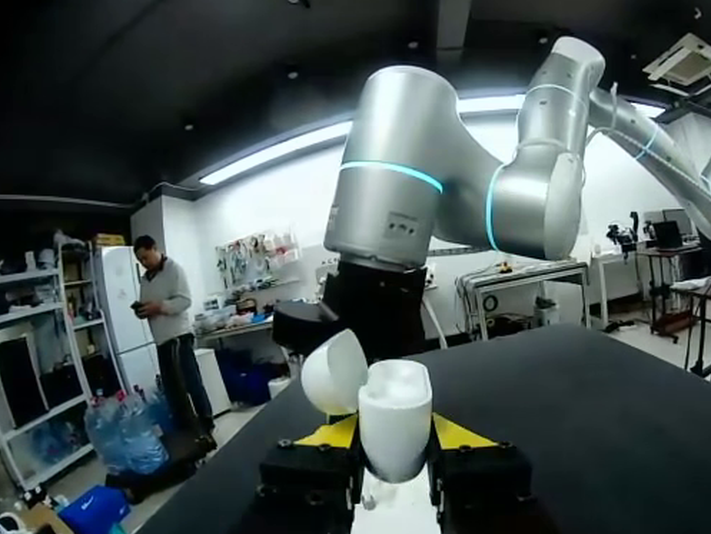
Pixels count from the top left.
I'd like the distance from the camera to the spot at column 196, row 355.
=> The spot at column 196, row 355 sits about 7.8 ft away.
What's the z-distance of the spot at column 444, row 332 from the camera?
=> It's 9.8 ft away.
closer one? the spot at column 411, row 208 / the spot at column 173, row 173
=> That would be the spot at column 411, row 208.
What's the range from the camera to the spot at column 163, row 445?
=> Roughly 4.9 ft.
Find out if the spot at column 590, row 259 is farther than 20 ft from the camera
Reply YES or NO.
=> NO
